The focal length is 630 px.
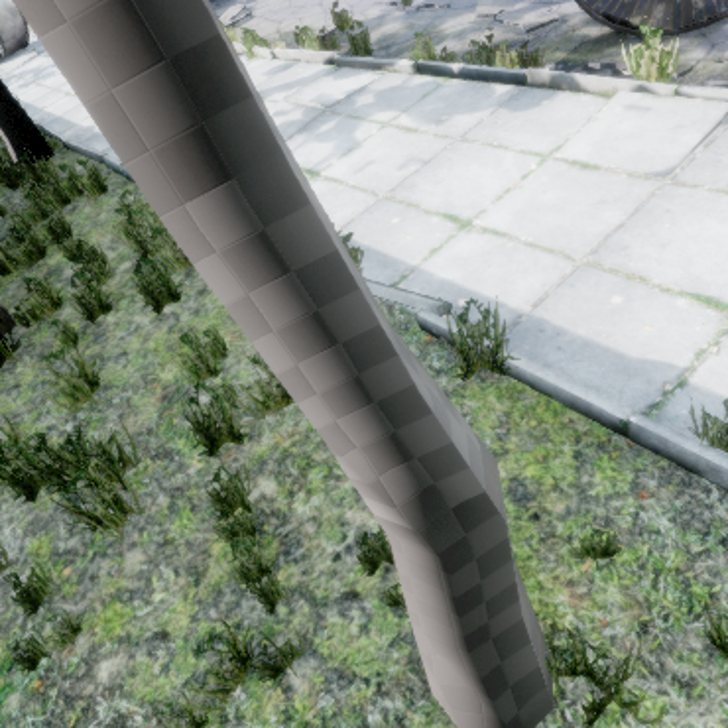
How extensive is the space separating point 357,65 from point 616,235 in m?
4.88

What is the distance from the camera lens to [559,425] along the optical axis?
3519 millimetres

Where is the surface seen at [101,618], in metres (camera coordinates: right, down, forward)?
(-1.46, 1.40, 3.45)

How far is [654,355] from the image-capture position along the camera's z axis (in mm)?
3670

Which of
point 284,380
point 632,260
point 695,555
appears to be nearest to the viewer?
point 284,380

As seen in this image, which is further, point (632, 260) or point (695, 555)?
point (632, 260)

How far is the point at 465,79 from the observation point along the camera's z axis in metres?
6.79

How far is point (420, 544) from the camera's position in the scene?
1.82 m

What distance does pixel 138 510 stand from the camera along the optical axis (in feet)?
12.6

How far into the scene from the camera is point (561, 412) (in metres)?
3.57

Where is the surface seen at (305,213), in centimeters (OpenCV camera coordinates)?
(-10, -25, 104)

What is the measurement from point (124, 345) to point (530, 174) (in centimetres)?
366

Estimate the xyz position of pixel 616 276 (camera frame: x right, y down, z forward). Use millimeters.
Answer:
(1601, -572, 4161)

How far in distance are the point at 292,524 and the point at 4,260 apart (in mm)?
5061

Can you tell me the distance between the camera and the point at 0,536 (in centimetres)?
407

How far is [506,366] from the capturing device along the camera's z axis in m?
3.78

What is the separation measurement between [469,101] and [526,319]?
3323 millimetres

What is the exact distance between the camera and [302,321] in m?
1.20

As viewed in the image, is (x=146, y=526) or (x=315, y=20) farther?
(x=315, y=20)

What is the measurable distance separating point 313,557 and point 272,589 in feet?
0.94

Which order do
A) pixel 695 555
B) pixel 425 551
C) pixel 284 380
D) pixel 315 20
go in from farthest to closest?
pixel 315 20, pixel 695 555, pixel 425 551, pixel 284 380

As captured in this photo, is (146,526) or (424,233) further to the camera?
(424,233)

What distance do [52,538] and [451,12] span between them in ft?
26.0
